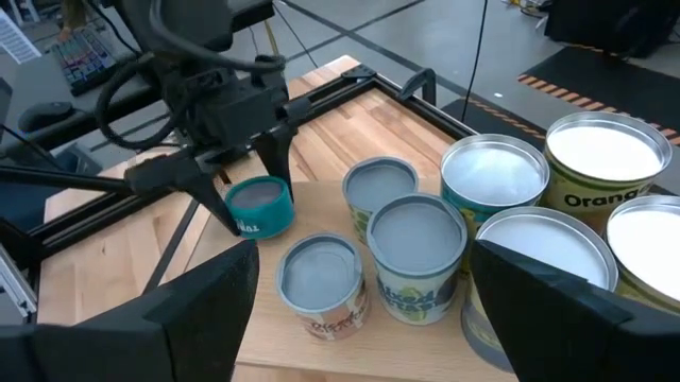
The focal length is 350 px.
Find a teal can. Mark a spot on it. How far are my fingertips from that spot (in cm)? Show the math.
Where the fingertips would meet: pixel (370, 251), depth: about 10.9 cm
Teal can: pixel (258, 201), depth: about 34.6 cm
Forward = object depth - fingertip depth = 34.6 - 10.9 = 23.7 cm
Right of the fingertips: about -8.9 cm
Down from the fingertips: about -1.0 cm
Total distance = sqrt(forward^2 + right^2 + down^2) = sqrt(23.7^2 + (-8.9)^2 + (-1.0)^2) = 25.3 cm
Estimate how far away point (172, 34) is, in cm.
22.3
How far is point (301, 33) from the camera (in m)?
3.216
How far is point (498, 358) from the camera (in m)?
0.227
